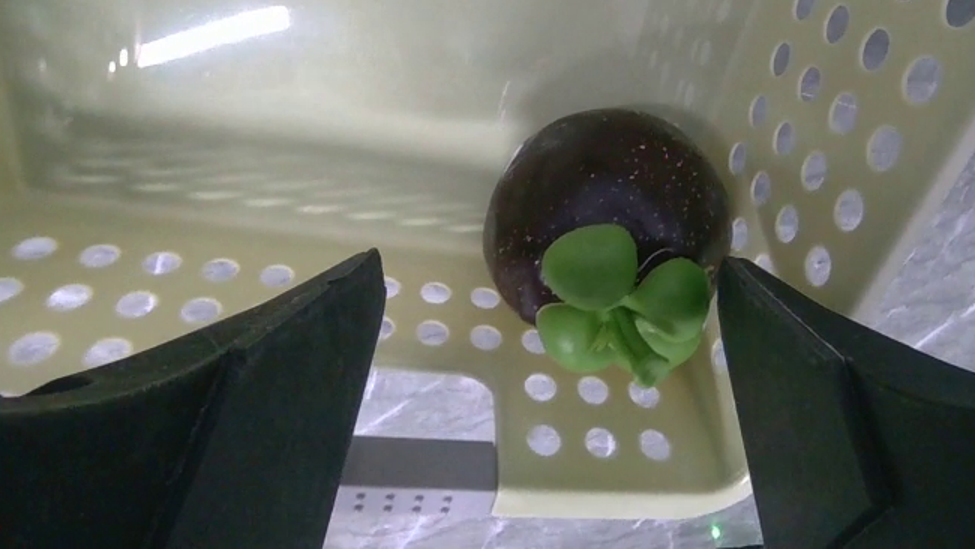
Tool tip moves 0.3 inches along its heading. Still short of the dark round fruit at pixel column 606, row 167 afterwards? Return a boolean.
true

In this picture, the food at pixel column 606, row 215 is left of the gripper or right?
I'm going with right.

From the wrist camera, does the dark round fruit at pixel column 606, row 167 show up left or right of the gripper?
right

Where along the depth axis is the food at pixel column 606, row 215, counting from the camera in inches? Roughly is fine.
Roughly 6 inches.

